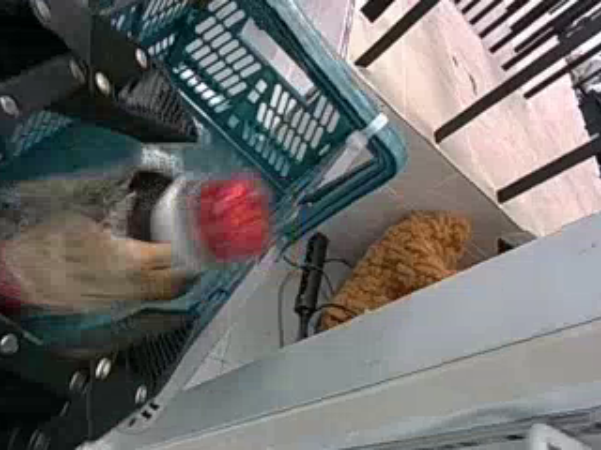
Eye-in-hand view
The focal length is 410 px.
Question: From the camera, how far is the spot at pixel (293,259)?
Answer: 1.225 m.

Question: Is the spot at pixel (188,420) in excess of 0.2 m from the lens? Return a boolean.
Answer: True

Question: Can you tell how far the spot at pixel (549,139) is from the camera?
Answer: 2.139 m.

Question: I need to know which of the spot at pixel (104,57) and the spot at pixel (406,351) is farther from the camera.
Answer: The spot at pixel (406,351).

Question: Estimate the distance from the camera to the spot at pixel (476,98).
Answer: 1.456 m.

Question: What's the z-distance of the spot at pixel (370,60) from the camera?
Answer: 0.900 m.

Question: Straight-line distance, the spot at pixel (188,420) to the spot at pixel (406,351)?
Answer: 0.211 m.

